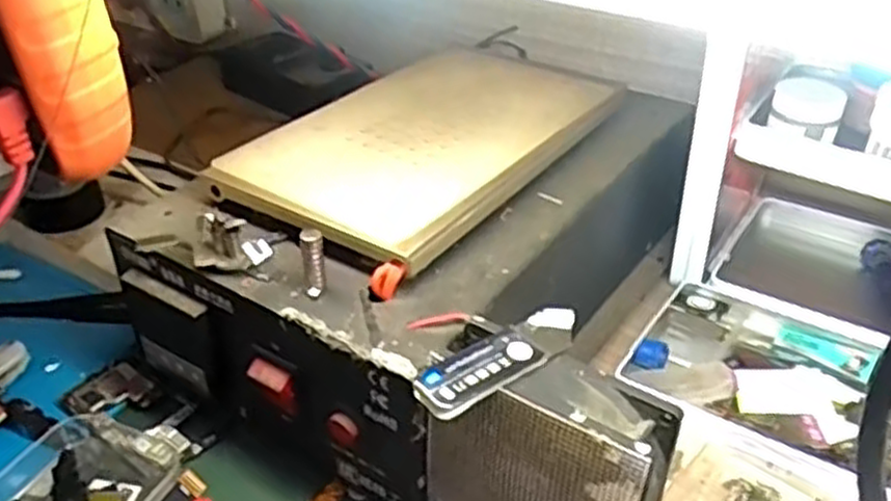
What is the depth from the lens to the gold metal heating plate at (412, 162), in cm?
37.4
